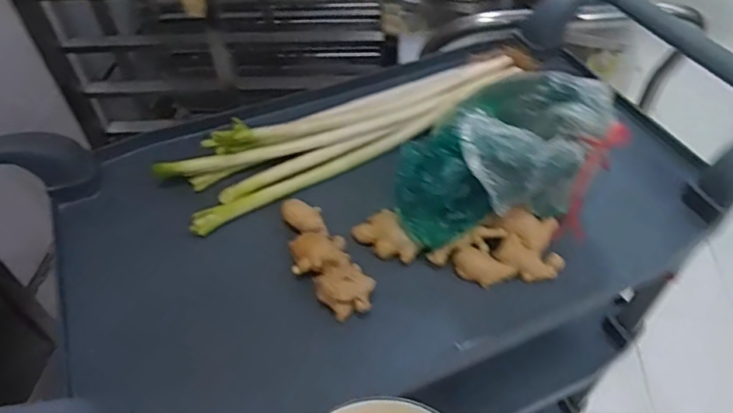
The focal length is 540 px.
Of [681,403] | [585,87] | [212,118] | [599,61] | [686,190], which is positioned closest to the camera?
[585,87]

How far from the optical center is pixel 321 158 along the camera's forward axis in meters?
0.790

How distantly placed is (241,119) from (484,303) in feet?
1.526

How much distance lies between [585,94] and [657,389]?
106.9 cm

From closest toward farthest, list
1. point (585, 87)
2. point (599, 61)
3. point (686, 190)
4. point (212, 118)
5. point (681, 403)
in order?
point (585, 87) < point (686, 190) < point (212, 118) < point (681, 403) < point (599, 61)

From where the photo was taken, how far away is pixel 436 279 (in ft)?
2.223

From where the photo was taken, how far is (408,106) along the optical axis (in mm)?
846

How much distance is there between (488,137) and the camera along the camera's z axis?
62.2 cm

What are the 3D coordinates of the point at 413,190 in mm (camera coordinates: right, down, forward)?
(55, -19, 638)

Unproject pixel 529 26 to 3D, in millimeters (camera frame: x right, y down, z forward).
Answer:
(281, -311, 933)

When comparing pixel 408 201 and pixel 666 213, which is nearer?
pixel 408 201

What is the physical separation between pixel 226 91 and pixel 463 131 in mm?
580

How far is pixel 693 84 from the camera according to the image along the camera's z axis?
58.67 inches

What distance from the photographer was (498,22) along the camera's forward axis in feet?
3.333

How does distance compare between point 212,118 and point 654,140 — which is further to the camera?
point 212,118

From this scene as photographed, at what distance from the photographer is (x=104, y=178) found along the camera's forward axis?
75.8 cm

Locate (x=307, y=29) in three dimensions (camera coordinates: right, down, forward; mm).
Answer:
(-131, -397, 1207)

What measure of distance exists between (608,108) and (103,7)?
104.0 cm

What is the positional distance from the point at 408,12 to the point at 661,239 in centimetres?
196.8

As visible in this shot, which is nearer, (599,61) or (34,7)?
(34,7)

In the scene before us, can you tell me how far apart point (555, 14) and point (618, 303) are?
1.670 feet

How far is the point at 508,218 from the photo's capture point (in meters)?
0.667

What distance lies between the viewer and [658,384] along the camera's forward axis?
1355mm
